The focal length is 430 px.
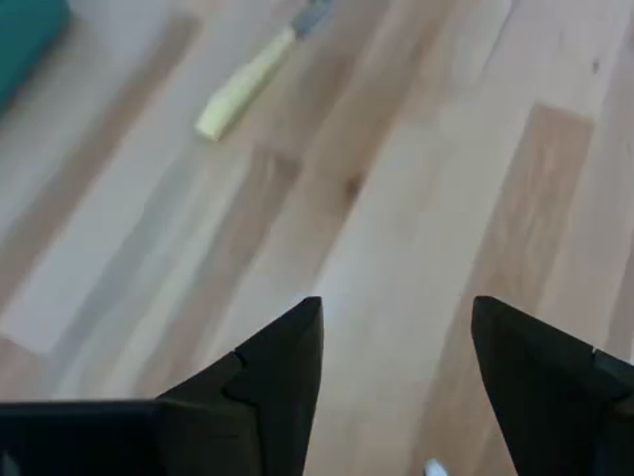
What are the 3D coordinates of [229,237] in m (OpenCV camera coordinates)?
(-0.057, 0.000, 0.291)

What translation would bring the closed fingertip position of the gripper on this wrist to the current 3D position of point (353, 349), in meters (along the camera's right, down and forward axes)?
(0.001, 0.048, 0.151)

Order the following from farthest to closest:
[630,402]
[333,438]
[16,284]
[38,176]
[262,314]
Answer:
[38,176]
[16,284]
[262,314]
[333,438]
[630,402]

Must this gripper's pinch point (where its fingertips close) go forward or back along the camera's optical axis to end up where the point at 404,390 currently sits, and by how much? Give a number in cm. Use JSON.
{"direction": "forward", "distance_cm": 14.0}

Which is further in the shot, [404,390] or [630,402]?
[404,390]

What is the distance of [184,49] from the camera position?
0.346 meters

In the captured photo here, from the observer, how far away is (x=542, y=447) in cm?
7.1

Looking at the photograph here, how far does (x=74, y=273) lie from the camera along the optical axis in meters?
0.295

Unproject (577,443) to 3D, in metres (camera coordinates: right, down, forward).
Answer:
(0.040, 0.031, 0.061)

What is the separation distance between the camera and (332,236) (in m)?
0.284

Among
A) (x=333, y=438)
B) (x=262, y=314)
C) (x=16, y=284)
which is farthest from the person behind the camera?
(x=16, y=284)

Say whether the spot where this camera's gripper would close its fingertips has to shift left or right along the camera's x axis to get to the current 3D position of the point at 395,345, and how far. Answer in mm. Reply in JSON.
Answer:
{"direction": "right", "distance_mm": 27}

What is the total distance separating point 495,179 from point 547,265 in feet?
0.220

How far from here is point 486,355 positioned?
0.093 metres

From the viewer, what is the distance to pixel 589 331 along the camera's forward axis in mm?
245

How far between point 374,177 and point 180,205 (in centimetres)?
13.4

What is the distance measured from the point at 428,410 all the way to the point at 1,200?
0.319 meters

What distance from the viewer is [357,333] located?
261mm

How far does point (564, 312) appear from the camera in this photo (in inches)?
9.84

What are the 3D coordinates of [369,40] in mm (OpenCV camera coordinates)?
(41, -154, 331)

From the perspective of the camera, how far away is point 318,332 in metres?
0.095

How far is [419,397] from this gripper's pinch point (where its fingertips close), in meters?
0.161

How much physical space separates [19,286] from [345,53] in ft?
0.913

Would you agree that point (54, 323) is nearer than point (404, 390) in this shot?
No

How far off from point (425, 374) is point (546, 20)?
0.945ft

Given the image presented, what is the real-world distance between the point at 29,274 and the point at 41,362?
6.0 cm

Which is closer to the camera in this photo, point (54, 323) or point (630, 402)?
point (630, 402)
